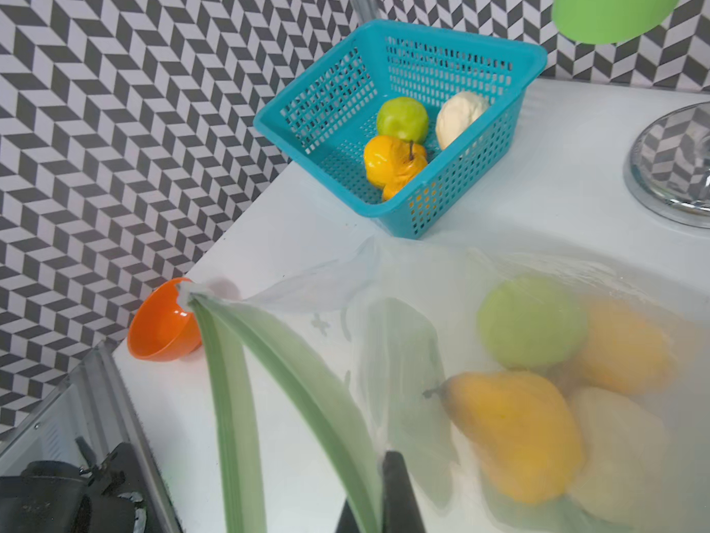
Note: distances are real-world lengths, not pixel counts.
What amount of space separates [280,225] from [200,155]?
165mm

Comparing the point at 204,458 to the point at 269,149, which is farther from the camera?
the point at 269,149

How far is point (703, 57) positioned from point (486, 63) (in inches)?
8.73

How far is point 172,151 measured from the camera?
51.7 cm

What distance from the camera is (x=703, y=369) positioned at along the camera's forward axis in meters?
0.27

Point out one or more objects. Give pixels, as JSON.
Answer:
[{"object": "pear", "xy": [517, 431]}, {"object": "bag", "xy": [454, 292]}]

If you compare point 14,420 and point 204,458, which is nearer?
point 204,458

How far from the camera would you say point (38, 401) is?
532 millimetres

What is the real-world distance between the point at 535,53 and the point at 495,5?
0.16m

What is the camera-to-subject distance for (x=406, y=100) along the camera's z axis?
0.53m

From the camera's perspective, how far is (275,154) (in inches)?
25.16

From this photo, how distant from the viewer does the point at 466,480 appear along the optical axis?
0.27m

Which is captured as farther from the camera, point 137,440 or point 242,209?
point 242,209

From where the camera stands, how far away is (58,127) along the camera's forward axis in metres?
0.42

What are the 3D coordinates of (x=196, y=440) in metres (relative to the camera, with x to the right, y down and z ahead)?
(-0.183, 0.188, 0.394)

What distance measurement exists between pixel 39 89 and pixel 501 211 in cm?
55.5

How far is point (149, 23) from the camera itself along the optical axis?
44.0 centimetres

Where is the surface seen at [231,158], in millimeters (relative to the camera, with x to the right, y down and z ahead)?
(-211, -171, 585)
